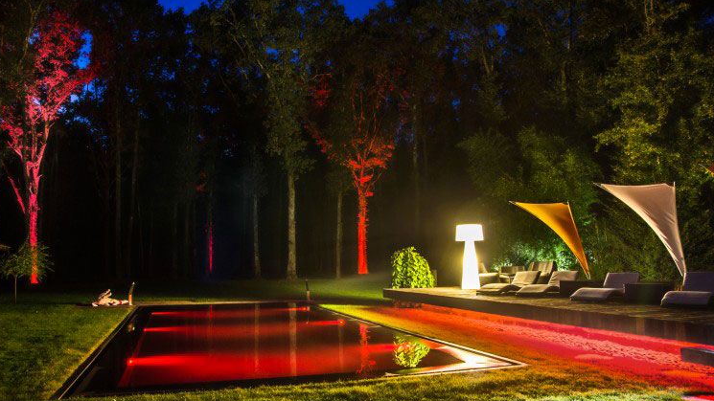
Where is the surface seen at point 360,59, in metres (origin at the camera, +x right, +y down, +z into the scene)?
(0.18, -6.50, 28.84)

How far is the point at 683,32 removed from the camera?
671 inches

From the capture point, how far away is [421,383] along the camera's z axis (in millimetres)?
6120

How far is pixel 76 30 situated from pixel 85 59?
1897 millimetres

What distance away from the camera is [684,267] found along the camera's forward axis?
11.7 m

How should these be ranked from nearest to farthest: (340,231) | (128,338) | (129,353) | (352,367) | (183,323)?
(352,367), (129,353), (128,338), (183,323), (340,231)

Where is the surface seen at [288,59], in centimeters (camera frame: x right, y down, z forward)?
(-293, -606, 2690)

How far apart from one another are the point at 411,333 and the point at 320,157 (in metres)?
25.3

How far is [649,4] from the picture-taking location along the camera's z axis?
55.1ft

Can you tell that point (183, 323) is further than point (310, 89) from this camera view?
No

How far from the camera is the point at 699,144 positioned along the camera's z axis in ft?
50.2

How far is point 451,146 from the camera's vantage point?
31532 mm

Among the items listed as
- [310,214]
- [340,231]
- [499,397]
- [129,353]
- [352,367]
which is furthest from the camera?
[310,214]

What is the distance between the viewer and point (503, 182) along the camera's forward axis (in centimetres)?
2068

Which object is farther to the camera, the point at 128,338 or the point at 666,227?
the point at 666,227

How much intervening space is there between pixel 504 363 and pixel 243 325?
5.92 m

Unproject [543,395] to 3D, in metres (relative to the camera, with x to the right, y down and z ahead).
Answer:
(1.67, 1.75, 5.61)

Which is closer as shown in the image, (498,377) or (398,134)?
(498,377)

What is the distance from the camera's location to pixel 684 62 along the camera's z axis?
15421mm

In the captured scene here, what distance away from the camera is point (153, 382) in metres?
6.48

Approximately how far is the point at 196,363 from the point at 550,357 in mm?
4330

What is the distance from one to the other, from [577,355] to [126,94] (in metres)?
26.6

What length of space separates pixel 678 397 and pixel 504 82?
23737 millimetres
